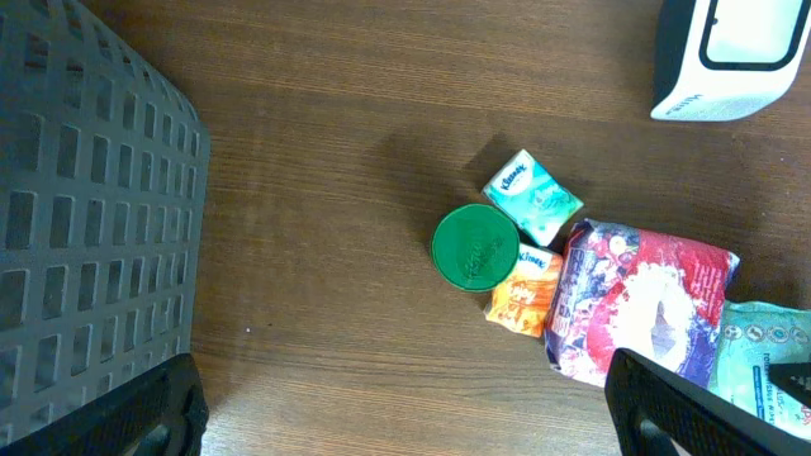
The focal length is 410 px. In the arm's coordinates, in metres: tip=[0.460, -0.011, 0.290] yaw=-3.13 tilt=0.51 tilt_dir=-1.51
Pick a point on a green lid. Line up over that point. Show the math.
Green lid: pixel (474, 246)
Where the gripper would land: (415, 279)
Offset right in the picture ≈ 0.044 m
Offset up in the picture ≈ 0.031 m
Picture right, in the arm's axes = (cos(yaw), sin(yaw)) = (cos(-3.13), sin(-3.13)) = (-1.000, -0.012)
Picture up, in the arm's axes = (-sin(yaw), cos(yaw)) = (0.012, -1.000)
Move = offset right × picture right + offset up × picture up = 0.044 × (-1.000, -0.012) + 0.031 × (0.012, -1.000) = (-0.044, -0.032) m
Goal = tip + move = (0.460, -0.011) + (-0.044, -0.032) = (0.416, -0.043) m
Distance to move = √((-0.044)² + (-0.032)²) = 0.054 m
Lined up before moving (within 0.02 m)? 0.054 ≥ 0.02, so no
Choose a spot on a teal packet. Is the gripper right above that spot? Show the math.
Teal packet: pixel (522, 190)
Where the gripper would land: (415, 279)
Offset right in the picture ≈ 0.093 m
Offset up in the picture ≈ 0.081 m
Picture right, in the arm's axes = (cos(yaw), sin(yaw)) = (cos(-3.13), sin(-3.13)) = (-1.000, -0.012)
Picture up, in the arm's axes = (-sin(yaw), cos(yaw)) = (0.012, -1.000)
Move = offset right × picture right + offset up × picture up = 0.093 × (-1.000, -0.012) + 0.081 × (0.012, -1.000) = (-0.092, -0.082) m
Goal = tip + move = (0.460, -0.011) + (-0.092, -0.082) = (0.368, -0.093) m
Distance to move = √((-0.092)² + (-0.082)²) = 0.123 m
Lined up (within 0.02 m)? 0.123 ≥ 0.02, so no
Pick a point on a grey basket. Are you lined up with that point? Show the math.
Grey basket: pixel (105, 141)
Where the gripper would land: (415, 279)
Offset right in the picture ≈ -0.188 m
Offset up in the picture ≈ 0.094 m
Picture right, in the arm's axes = (cos(yaw), sin(yaw)) = (cos(-3.13), sin(-3.13)) = (-1.000, -0.012)
Picture up, in the arm's axes = (-sin(yaw), cos(yaw)) = (0.012, -1.000)
Move = offset right × picture right + offset up × picture up = -0.188 × (-1.000, -0.012) + 0.094 × (0.012, -1.000) = (0.189, -0.092) m
Goal = tip + move = (0.460, -0.011) + (0.189, -0.092) = (0.649, -0.103) m
Distance to move = √(0.189² + (-0.092)²) = 0.210 m
Lined up (within 0.02 m)? 0.210 ≥ 0.02, so no
